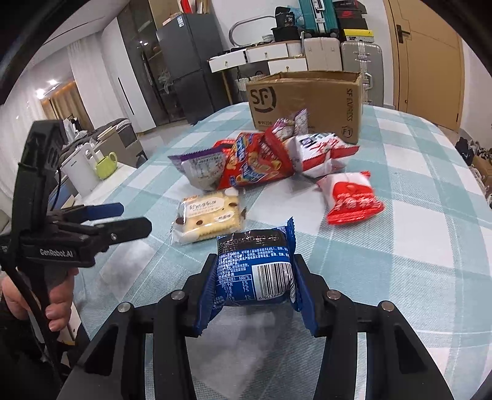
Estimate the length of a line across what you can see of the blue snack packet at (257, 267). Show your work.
Actual size ≈ 4.1 cm
Edges: (216, 273), (292, 263)
Apparent size = √((292 − 216)² + (273 − 263)²) = 77 px
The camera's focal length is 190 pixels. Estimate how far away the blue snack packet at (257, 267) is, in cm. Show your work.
Depth = focal length × actual size ÷ apparent size = 190 × 4.1 ÷ 77 = 10.1 cm
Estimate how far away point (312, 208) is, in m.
0.186
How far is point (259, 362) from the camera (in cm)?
9.9
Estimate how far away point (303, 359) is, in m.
0.095
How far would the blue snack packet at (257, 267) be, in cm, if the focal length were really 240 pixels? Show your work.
Depth = focal length × actual size ÷ apparent size = 240 × 4.1 ÷ 77 = 12.8 cm
